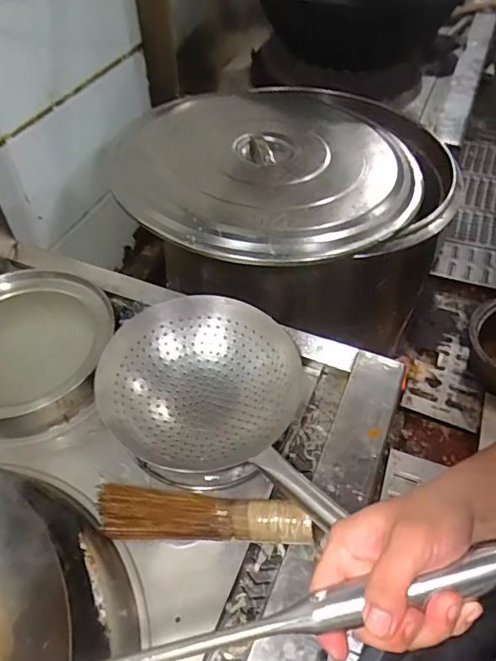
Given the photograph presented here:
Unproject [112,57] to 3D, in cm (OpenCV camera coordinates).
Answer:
(-35.2, -70.6, 126.6)

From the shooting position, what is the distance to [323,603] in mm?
301

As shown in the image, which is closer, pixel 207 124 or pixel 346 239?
pixel 346 239

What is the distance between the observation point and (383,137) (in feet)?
3.48

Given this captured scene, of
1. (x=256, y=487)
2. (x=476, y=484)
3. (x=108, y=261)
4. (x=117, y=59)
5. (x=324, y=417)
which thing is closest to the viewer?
(x=476, y=484)

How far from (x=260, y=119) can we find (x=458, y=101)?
70.0 centimetres

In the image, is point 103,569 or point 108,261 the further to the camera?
point 108,261

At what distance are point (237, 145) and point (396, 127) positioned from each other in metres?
0.39

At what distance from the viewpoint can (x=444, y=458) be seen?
62.33 inches

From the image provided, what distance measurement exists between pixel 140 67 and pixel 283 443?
1.16 m

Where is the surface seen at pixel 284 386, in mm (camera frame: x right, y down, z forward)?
(57, 87, 760)

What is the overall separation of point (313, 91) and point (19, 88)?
2.212ft

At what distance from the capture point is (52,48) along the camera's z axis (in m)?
1.06

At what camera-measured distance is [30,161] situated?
1.12m

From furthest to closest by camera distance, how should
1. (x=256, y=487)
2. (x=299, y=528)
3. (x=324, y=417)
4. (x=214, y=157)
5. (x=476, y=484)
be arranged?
(x=214, y=157) → (x=324, y=417) → (x=256, y=487) → (x=299, y=528) → (x=476, y=484)

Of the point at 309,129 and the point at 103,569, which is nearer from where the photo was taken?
the point at 103,569

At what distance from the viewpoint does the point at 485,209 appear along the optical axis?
2434mm

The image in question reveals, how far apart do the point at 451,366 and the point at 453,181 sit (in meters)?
0.92

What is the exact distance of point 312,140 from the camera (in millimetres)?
1008

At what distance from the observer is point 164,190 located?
90.7cm

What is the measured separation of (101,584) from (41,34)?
1.04 metres

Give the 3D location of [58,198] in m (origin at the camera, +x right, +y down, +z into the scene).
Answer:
(-0.480, -0.335, 1.239)

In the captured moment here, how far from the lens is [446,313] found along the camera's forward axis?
193.0cm
